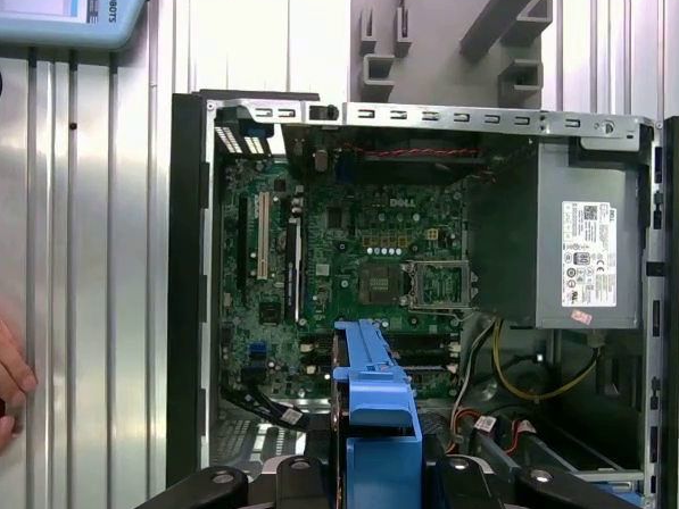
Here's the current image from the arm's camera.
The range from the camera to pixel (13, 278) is 456 millimeters.
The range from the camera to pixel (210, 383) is 307 millimeters.
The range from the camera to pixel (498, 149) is 356 millimeters.
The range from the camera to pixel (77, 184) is 463 millimeters.
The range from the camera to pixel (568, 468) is 339 millimeters.
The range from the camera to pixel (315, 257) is 458 millimeters.
